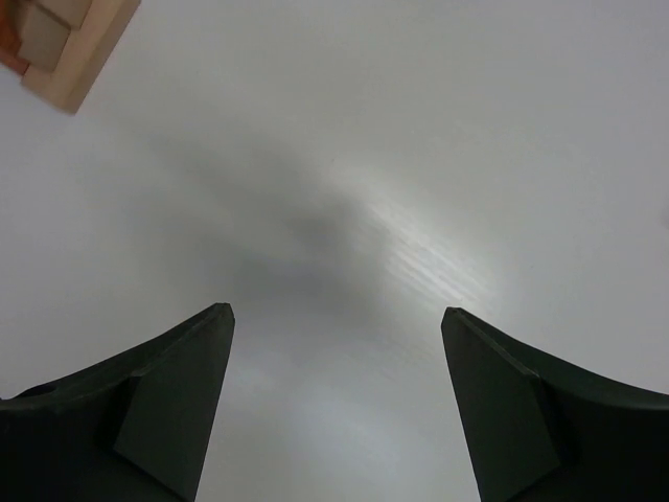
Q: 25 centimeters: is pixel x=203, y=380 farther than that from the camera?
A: no
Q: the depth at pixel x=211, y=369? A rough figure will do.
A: 12 centimeters
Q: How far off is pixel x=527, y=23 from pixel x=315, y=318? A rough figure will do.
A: 24 centimeters
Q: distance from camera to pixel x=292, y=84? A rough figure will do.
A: 27 centimeters
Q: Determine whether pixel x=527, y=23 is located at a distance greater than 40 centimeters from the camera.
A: no
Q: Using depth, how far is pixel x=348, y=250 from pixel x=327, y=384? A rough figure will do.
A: 10 centimeters
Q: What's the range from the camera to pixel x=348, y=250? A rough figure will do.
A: 28 centimeters
